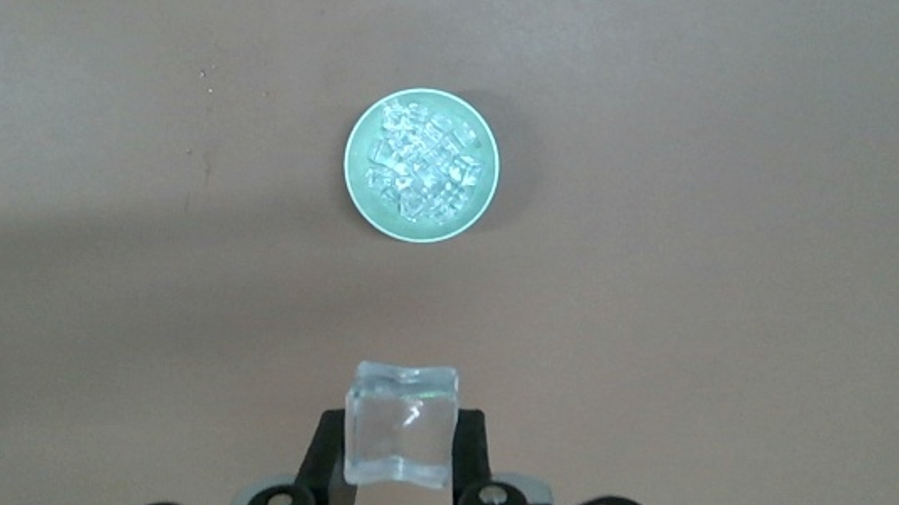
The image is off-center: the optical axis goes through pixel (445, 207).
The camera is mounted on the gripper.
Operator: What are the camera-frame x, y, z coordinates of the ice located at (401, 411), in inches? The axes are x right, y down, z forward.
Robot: (-0.4, 1.8, 5.6)
